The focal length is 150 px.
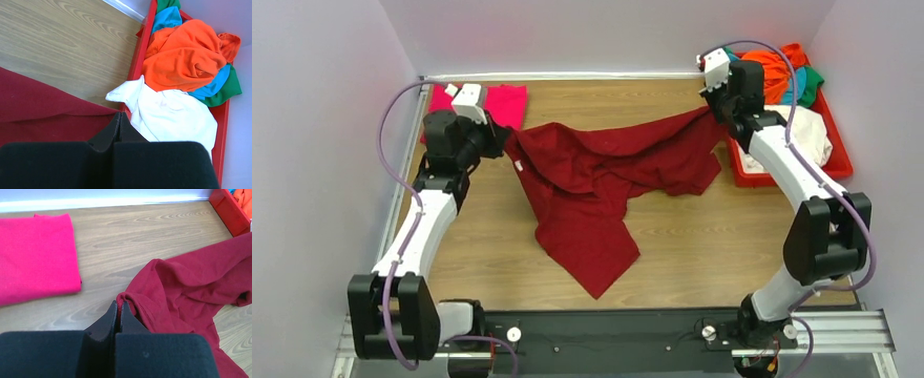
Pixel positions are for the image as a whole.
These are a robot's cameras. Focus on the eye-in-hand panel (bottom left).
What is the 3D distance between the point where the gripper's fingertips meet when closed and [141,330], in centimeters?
6.9

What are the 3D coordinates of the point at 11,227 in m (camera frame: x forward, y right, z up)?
(0.345, -0.262, 0.131)

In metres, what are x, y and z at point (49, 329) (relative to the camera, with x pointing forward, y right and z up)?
(0.314, -0.158, -0.091)

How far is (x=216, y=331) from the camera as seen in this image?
0.385m

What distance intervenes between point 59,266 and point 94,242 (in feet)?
0.409

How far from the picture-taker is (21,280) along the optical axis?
0.306 meters

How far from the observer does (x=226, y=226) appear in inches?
23.18

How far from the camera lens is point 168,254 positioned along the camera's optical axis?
1.526 feet

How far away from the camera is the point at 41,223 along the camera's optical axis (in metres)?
0.363

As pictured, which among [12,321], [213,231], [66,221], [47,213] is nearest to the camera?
[12,321]

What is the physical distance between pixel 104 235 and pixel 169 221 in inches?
9.41

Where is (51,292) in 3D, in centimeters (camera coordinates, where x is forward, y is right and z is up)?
(31.8, -15.7, -1.5)

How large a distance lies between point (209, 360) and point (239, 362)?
48.2cm

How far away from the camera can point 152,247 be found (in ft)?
1.513

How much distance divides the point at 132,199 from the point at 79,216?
196 mm

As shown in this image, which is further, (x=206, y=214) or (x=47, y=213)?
(x=206, y=214)

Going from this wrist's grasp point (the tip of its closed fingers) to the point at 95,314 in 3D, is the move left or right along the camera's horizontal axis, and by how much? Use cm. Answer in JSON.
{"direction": "left", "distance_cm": 6.5}

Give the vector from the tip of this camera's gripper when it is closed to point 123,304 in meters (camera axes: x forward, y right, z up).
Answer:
(-0.014, 0.004, 0.002)

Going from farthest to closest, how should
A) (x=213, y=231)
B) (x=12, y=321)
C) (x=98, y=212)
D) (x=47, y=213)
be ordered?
(x=213, y=231) → (x=98, y=212) → (x=47, y=213) → (x=12, y=321)

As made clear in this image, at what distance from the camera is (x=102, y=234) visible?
43.6cm

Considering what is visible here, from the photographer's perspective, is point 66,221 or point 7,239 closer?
point 7,239

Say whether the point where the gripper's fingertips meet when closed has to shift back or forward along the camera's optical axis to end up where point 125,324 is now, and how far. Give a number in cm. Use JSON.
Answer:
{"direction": "back", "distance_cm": 5.9}

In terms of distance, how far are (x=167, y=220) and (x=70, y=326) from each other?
17.62 inches

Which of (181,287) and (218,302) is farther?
(218,302)

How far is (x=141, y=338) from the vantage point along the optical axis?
0.109 ft

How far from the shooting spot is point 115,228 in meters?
0.455

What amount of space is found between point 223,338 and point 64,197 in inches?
23.24
